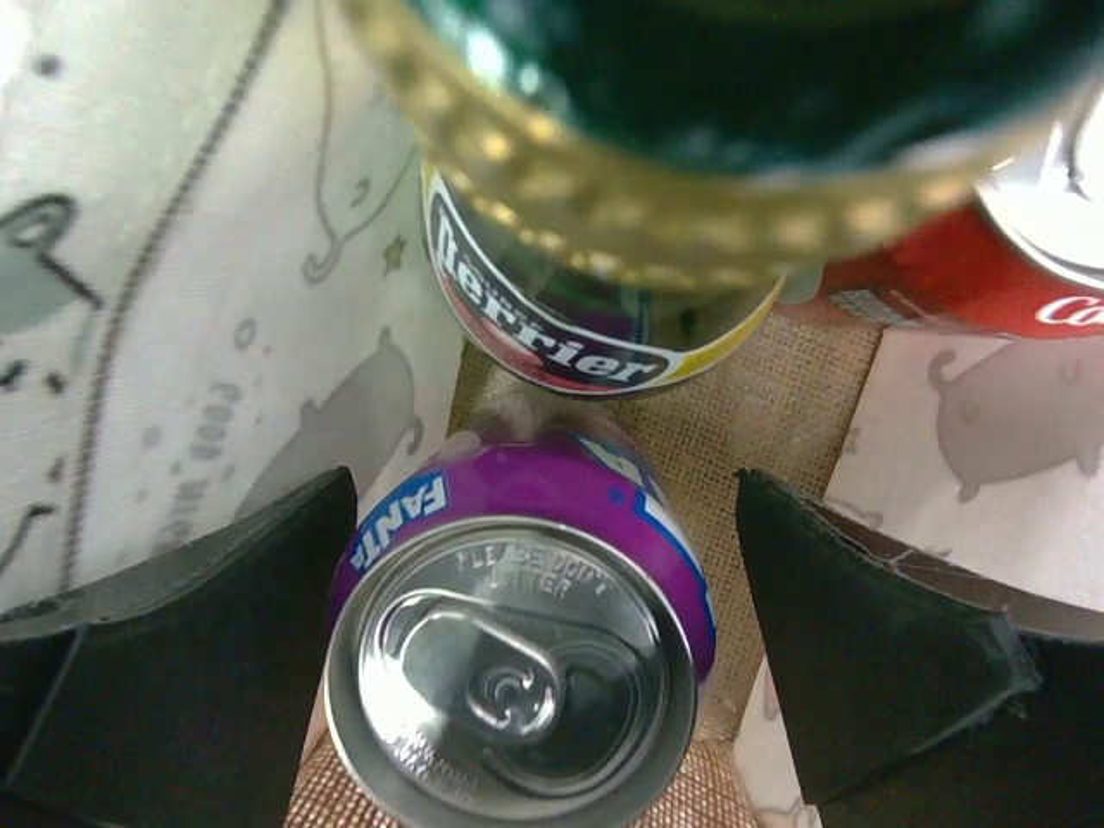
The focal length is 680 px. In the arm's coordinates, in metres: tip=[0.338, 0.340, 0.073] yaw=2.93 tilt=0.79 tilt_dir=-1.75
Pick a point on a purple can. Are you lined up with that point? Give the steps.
Purple can: pixel (523, 647)
Spot straight below the gripper: (543, 492)
Offset right in the image ≈ 0.000 m
Offset up in the image ≈ -0.008 m
Image right, in the arm's axes = (cos(yaw), sin(yaw)) = (cos(2.93), sin(2.93)) = (-0.978, 0.210)
Image up, in the arm's axes = (-sin(yaw), cos(yaw)) = (-0.210, -0.978)
Move = offset right · image right + offset up · image up = 0.000 · (-0.978, 0.210) + (-0.008) · (-0.210, -0.978) = (0.002, 0.008) m
New position = tip + move = (0.338, 0.340) + (0.002, 0.008) = (0.340, 0.348) m
Length of the move = √(0.002² + 0.008²) = 0.008 m
Lined up (within 0.02 m)? 0.008 < 0.02, so yes
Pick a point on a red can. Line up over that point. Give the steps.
Red can: pixel (1006, 266)
Spot straight below the gripper: (543, 492)
Offset right in the image ≈ 0.060 m
Offset up in the image ≈ 0.043 m
Image right, in the arm's axes = (cos(yaw), sin(yaw)) = (cos(2.93), sin(2.93)) = (-0.978, 0.210)
Image up, in the arm's axes = (-sin(yaw), cos(yaw)) = (-0.210, -0.978)
Move = offset right · image right + offset up · image up = 0.060 · (-0.978, 0.210) + 0.043 · (-0.210, -0.978) = (-0.068, -0.029) m
New position = tip + move = (0.338, 0.340) + (-0.068, -0.029) = (0.270, 0.311) m
Length of the move = √((-0.068)² + (-0.029)²) = 0.074 m
Lined up to begin with (within 0.02 m)? 0.074 ≥ 0.02, so no
